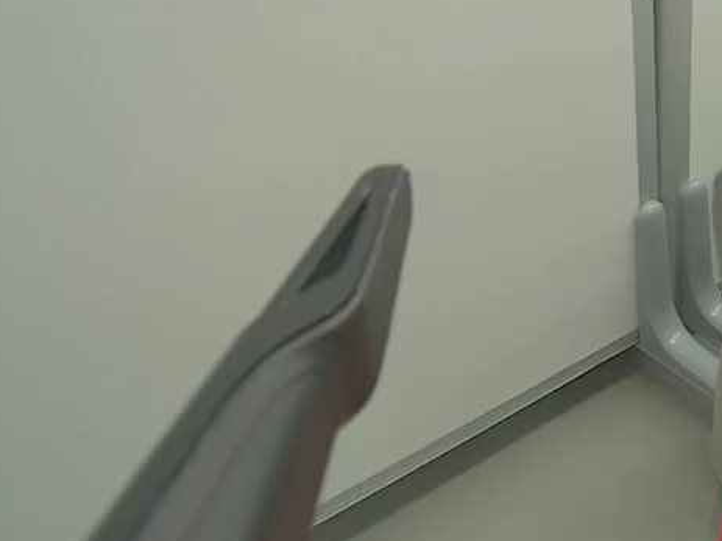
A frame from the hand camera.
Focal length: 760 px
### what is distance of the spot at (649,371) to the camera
Depth: 919 millimetres.

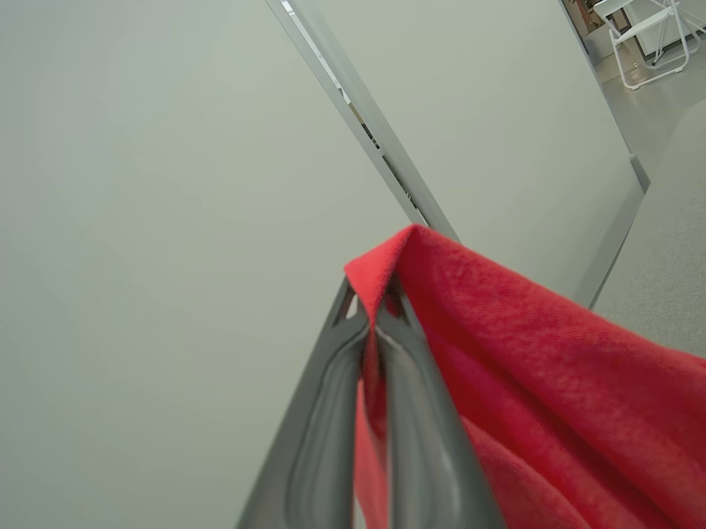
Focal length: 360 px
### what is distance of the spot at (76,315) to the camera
Depth: 446 millimetres.

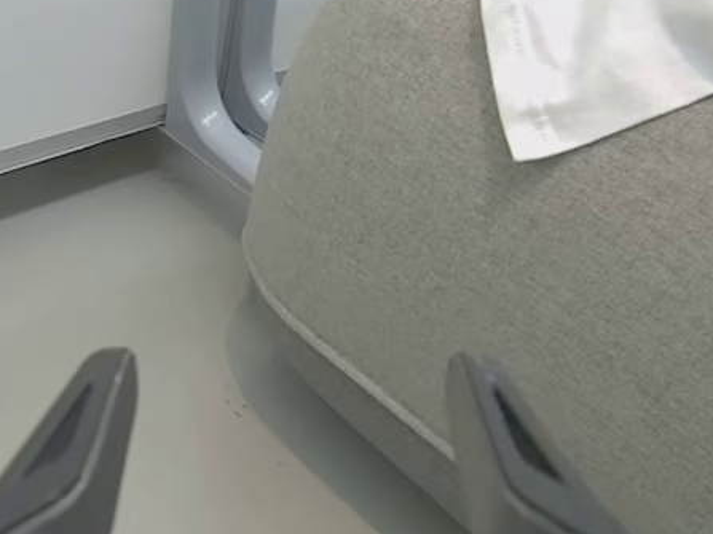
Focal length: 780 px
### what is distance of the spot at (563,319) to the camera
Depth: 354 millimetres.

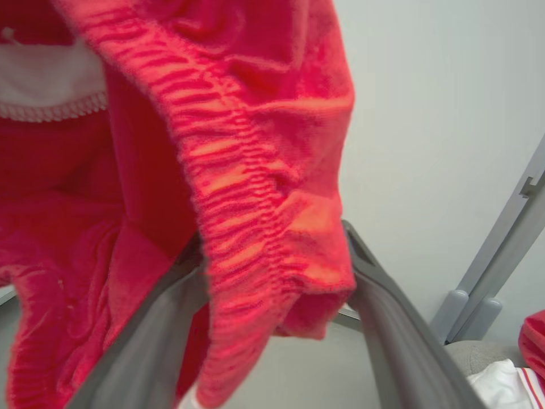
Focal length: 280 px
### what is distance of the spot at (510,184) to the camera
Depth: 510 millimetres.

